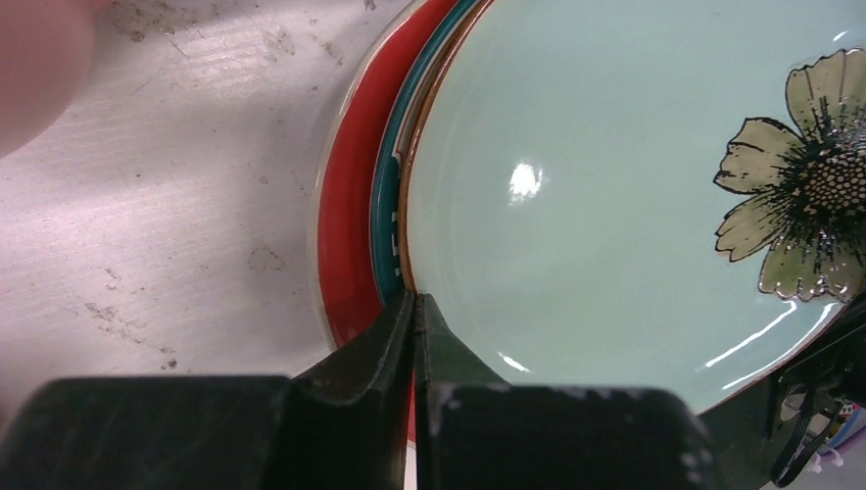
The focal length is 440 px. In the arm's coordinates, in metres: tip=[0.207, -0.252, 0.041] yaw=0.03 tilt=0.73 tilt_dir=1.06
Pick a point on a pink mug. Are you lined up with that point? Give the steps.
Pink mug: pixel (46, 26)
Going straight down, the gripper lands at: (384, 272)
Error right in the image ≈ -0.094 m
Error up in the image ≈ 0.083 m
Image right, in the arm's axes = (cos(yaw), sin(yaw)) = (cos(0.03), sin(0.03)) = (1.000, 0.030)
Image up, in the arm's axes = (-sin(yaw), cos(yaw)) = (-0.030, 1.000)
Move = error right · image right + error up · image up = -0.094 · (1.000, 0.030) + 0.083 · (-0.030, 1.000) = (-0.096, 0.080) m
Goal = tip + move = (0.207, -0.252) + (-0.096, 0.080) = (0.111, -0.172) m
Length of the move = √((-0.096)² + 0.080²) = 0.125 m
Lined up (within 0.02 m)? 0.125 ≥ 0.02, so no
